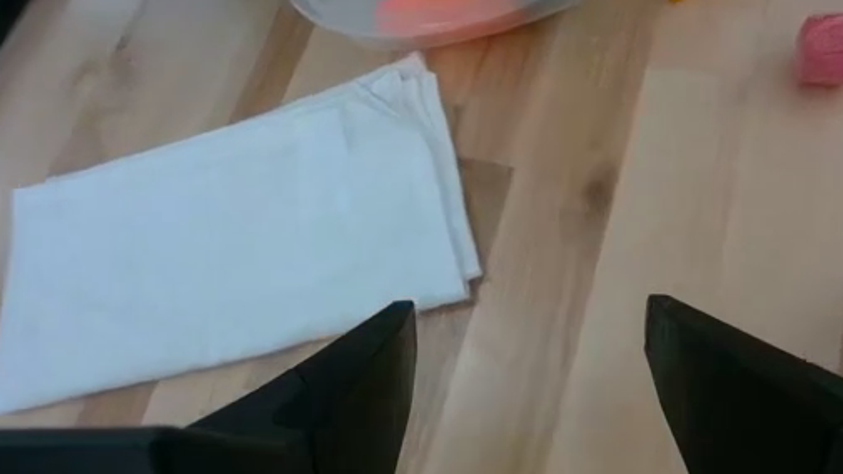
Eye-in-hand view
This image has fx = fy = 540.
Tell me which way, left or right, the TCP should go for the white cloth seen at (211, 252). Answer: Left
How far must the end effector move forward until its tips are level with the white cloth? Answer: 14.3 centimetres
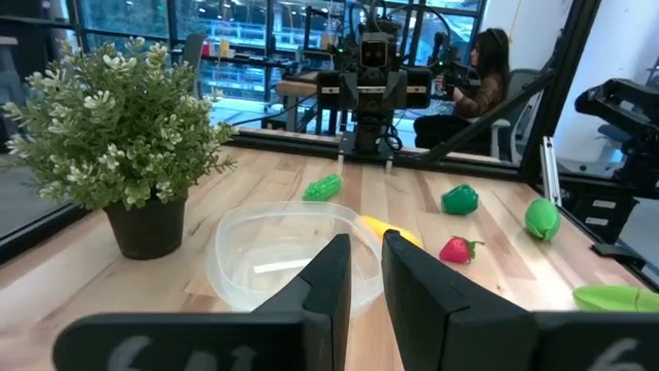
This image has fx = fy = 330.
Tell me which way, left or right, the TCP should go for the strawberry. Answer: Right
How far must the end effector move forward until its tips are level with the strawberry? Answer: 27.4 centimetres
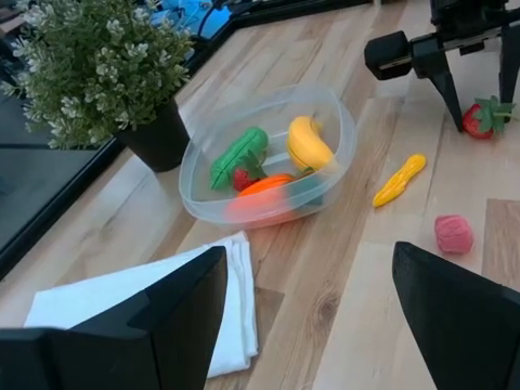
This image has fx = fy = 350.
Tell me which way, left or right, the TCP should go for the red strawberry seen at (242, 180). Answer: Left
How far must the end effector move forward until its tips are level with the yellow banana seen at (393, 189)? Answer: 19.6 centimetres
